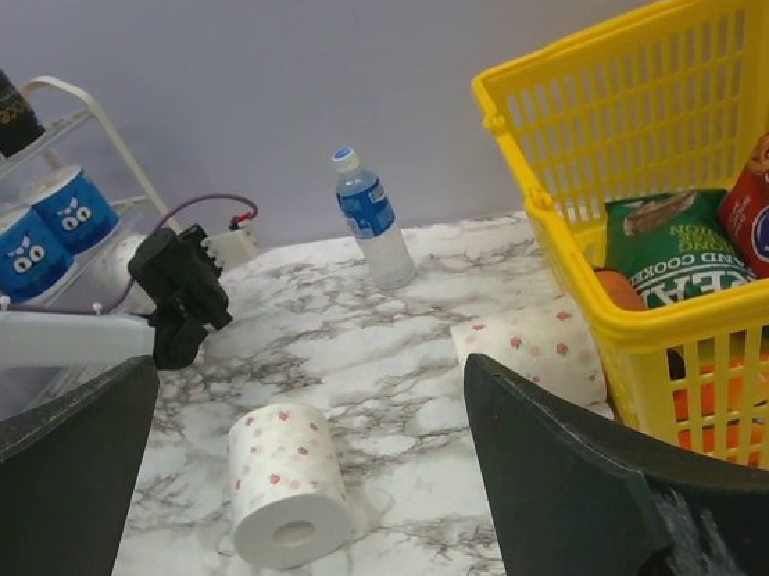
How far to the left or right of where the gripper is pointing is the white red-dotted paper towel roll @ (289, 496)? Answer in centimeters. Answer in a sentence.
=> For the fingers to line up with the white red-dotted paper towel roll @ (289, 496), the hand should shift 2.6 centimetres left.
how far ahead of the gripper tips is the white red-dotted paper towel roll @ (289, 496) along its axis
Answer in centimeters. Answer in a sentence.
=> Moving straight along its axis, the tool tip reaches the level of the white red-dotted paper towel roll @ (289, 496) after 8.8 centimetres.
